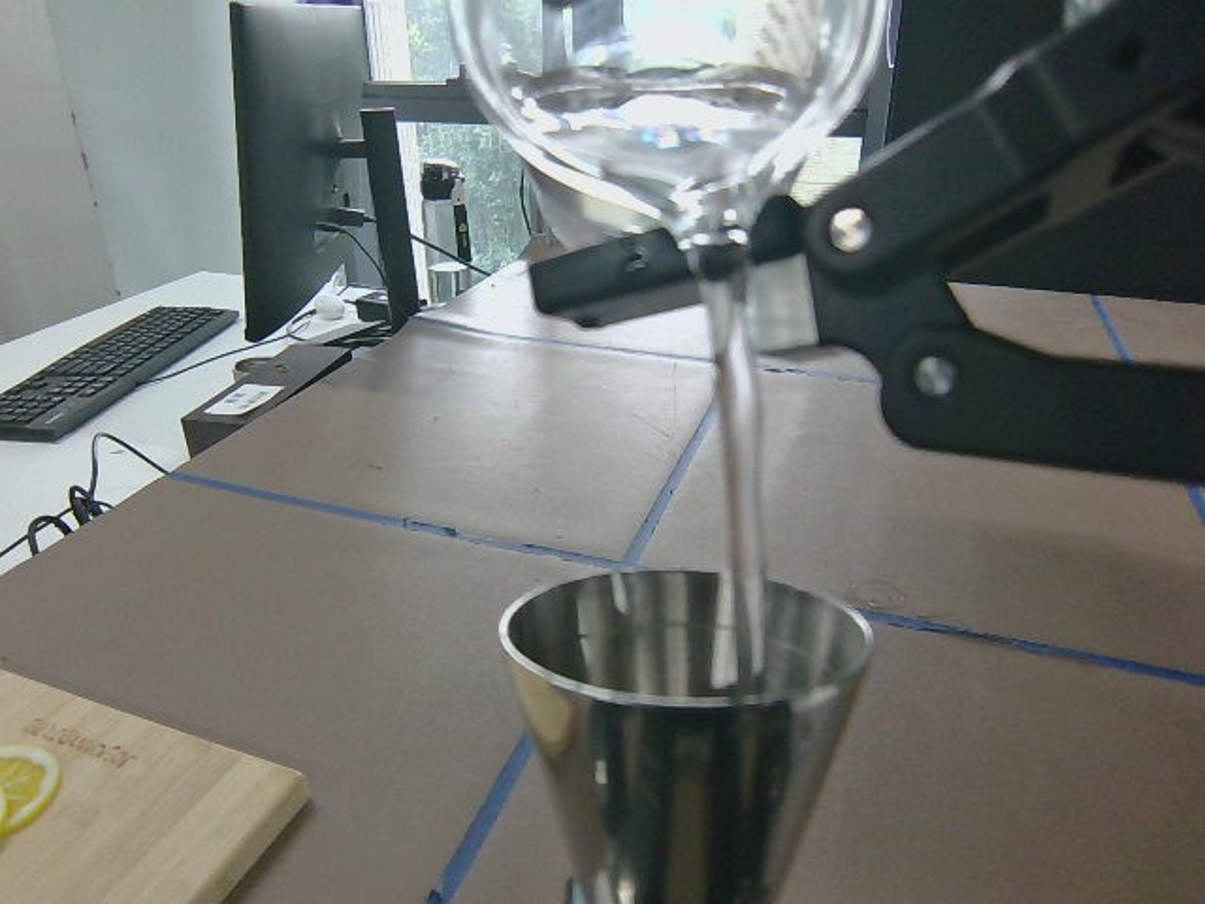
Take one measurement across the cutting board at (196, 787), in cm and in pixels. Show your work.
Physical size ≈ 11.4 cm
Endpoints: (61, 787), (304, 787)
Size in pixels = 304 - 61 = 243 px
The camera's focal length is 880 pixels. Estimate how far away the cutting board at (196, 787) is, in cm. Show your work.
Depth = focal length * physical size / size in pixels = 880 * 11.4 / 243 = 41.3 cm
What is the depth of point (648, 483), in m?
0.71
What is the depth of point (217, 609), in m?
0.56
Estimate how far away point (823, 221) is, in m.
0.16
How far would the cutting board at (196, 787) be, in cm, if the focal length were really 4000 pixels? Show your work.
Depth = focal length * physical size / size in pixels = 4000 * 11.4 / 243 = 187.7 cm
